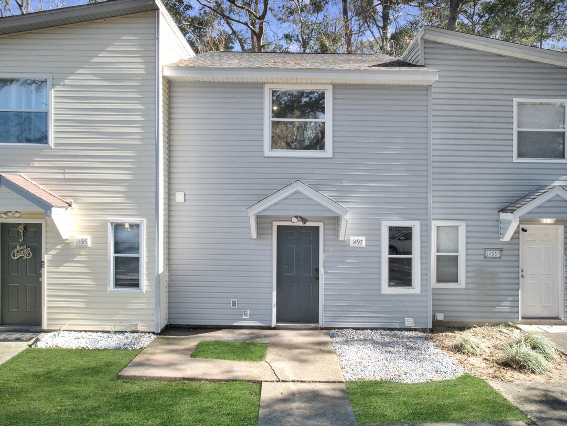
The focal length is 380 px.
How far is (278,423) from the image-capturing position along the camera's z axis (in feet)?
14.8

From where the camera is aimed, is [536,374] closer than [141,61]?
Yes

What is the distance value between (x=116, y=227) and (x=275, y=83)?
4269mm

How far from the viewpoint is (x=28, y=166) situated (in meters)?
7.32

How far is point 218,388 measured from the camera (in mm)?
5282

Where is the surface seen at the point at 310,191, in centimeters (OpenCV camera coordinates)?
(52, -40, 720)

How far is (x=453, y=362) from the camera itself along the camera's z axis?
627 cm

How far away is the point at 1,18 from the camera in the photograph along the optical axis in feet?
22.8

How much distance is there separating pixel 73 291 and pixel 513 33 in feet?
62.3

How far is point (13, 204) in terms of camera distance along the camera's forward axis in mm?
6834

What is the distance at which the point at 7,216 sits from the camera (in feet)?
24.0

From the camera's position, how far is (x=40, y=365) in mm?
5966

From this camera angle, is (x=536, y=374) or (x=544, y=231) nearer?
(x=536, y=374)

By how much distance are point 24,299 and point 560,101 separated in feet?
38.9

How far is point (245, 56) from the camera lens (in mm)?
9078

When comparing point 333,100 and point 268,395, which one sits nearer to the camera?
point 268,395

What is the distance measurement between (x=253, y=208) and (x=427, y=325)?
4.30 meters

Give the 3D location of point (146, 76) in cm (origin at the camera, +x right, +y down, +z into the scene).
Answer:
(-263, -263, 727)

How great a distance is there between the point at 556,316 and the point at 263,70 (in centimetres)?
826

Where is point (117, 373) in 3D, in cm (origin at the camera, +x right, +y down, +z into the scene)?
(-250, 240, 572)

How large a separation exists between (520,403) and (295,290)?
4.19 metres
